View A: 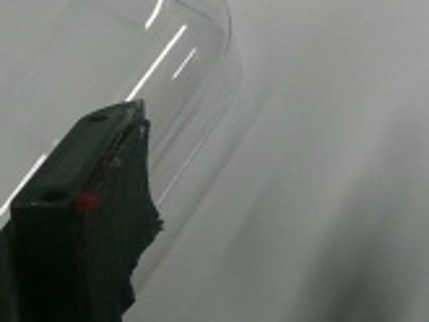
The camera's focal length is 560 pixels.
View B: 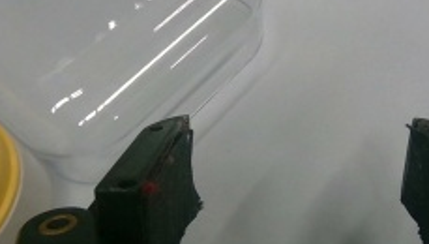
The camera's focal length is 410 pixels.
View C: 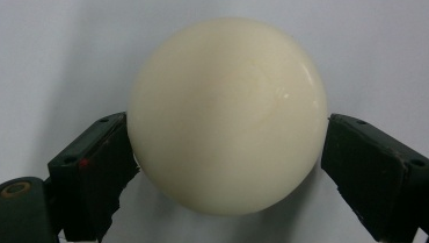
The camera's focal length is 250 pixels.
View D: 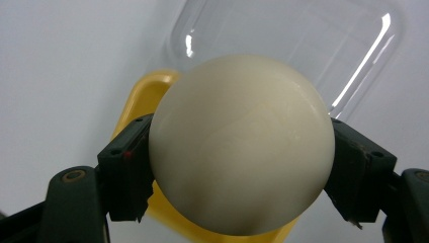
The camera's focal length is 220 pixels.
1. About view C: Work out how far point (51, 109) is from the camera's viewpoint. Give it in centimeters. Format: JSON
{"result_cm": 11.4}
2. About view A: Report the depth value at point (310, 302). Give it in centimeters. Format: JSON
{"result_cm": 12.6}
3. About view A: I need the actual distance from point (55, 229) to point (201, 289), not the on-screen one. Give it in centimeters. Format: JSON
{"result_cm": 6.5}
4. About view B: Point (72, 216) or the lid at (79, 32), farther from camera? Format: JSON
{"result": "lid at (79, 32)"}
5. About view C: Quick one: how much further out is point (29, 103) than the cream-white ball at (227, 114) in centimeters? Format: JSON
{"result_cm": 3.8}
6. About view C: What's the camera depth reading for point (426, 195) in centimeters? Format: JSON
{"result_cm": 6.4}
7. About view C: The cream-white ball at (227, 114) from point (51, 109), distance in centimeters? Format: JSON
{"result_cm": 8.9}
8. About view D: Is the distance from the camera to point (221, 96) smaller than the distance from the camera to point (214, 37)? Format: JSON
{"result": true}
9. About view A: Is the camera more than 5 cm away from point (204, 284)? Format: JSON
{"result": true}
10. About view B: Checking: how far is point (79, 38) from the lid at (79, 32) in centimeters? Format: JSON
{"result_cm": 0.3}
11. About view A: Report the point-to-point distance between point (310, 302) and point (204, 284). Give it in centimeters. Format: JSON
{"result_cm": 2.4}
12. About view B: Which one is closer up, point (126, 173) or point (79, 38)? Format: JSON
{"result": "point (126, 173)"}
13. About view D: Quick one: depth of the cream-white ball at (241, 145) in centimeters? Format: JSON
{"result_cm": 6.8}
